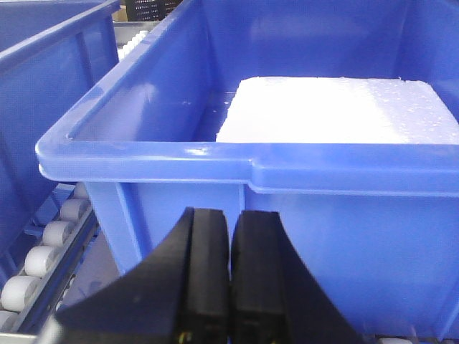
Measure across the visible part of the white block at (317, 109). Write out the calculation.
Physical size ≈ 23.7 cm
Edges: (229, 109), (449, 111)
Apparent size = √((449 - 229)² + (111 - 109)²) = 220 px
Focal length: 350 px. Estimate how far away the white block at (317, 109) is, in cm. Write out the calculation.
Distance = focal length · physical size / apparent size = 350 · 23.7 / 220 = 37.7 cm
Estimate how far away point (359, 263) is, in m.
0.214
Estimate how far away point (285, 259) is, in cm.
8.8
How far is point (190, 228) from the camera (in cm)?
9.9
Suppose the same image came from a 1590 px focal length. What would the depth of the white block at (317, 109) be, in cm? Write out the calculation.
Distance = focal length · physical size / apparent size = 1590 · 23.7 / 220 = 171.3 cm
